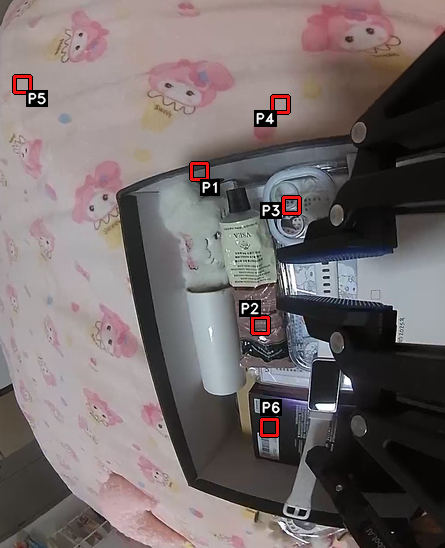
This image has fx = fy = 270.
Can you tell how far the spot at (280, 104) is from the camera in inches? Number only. 7
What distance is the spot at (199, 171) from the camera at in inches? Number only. 6
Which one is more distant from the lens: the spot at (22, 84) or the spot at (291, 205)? spot at (22, 84)
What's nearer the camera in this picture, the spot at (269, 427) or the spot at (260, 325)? spot at (260, 325)
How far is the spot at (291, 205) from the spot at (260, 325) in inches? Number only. 3
